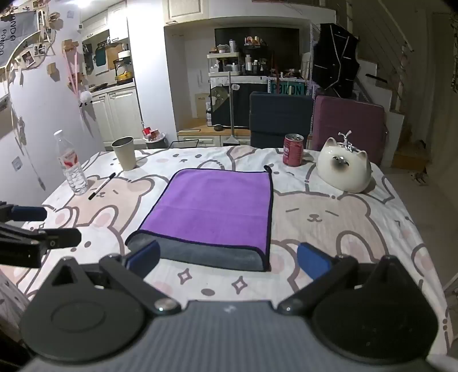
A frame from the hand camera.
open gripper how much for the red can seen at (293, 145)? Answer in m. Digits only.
0.062

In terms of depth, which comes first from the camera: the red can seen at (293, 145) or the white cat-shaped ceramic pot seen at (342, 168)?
white cat-shaped ceramic pot

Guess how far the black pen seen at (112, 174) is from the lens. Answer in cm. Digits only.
66.2

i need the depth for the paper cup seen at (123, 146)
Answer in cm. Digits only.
62.1

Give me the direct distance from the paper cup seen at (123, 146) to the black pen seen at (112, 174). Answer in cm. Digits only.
11.6

